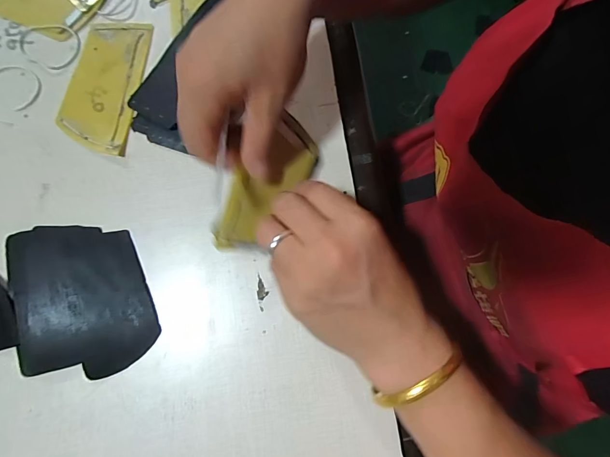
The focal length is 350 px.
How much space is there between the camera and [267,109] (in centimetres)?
22.3

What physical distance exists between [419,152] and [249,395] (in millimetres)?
295

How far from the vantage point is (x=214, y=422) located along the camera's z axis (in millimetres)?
263

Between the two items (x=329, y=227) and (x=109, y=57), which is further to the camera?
(x=109, y=57)

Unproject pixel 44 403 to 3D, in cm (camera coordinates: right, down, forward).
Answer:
(-19.6, 13.2, 26.3)

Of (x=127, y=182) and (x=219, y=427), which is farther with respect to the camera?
(x=127, y=182)

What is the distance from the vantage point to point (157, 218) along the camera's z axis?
11.48 inches

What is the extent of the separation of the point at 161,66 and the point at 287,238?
0.686 ft

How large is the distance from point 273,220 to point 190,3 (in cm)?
23.6

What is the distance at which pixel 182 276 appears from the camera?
0.283 metres

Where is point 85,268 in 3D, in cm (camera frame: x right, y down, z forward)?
(-17.4, 3.2, 27.8)

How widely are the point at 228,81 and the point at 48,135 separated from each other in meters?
0.202

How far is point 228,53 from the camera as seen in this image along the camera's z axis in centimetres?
19.7

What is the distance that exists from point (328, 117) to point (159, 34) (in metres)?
0.170

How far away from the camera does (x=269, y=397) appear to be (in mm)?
265

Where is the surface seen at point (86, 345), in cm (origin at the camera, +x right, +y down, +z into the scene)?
(-16.8, 9.1, 27.0)

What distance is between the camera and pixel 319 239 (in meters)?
0.202

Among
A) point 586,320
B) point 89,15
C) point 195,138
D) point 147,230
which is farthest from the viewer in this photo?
point 89,15

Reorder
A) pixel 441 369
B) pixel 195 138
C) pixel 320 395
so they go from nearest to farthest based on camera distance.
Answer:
pixel 441 369 → pixel 195 138 → pixel 320 395

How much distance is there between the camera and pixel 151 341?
274mm

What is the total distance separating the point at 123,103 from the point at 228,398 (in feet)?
0.855

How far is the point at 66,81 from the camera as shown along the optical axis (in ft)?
1.016
